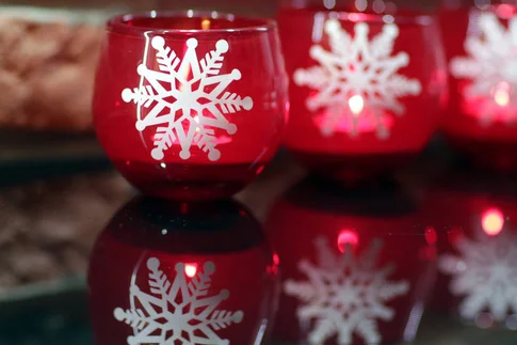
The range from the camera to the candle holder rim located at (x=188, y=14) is 56 centimetres.
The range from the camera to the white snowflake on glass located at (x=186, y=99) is 52 centimetres.
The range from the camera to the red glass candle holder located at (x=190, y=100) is 52 centimetres.
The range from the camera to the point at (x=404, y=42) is 58 centimetres.
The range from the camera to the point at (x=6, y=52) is 61 centimetres.
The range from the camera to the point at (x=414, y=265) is 53 centimetres.
